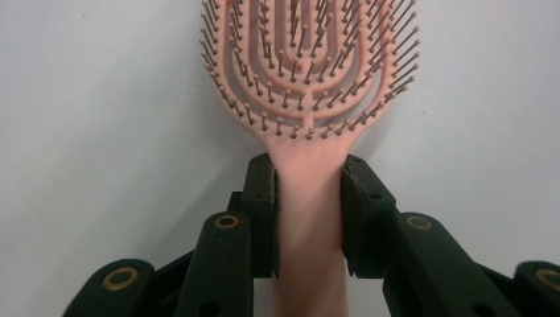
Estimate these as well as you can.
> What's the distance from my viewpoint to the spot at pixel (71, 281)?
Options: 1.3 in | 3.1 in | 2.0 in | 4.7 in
4.7 in
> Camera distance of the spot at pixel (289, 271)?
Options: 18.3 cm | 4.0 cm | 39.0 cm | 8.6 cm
8.6 cm
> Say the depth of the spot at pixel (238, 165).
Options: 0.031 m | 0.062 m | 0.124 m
0.124 m
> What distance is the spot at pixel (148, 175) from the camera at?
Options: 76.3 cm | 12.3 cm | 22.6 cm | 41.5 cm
12.3 cm
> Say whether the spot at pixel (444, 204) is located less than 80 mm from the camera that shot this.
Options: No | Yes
No
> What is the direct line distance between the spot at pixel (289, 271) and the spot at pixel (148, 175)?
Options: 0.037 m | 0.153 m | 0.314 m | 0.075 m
0.075 m
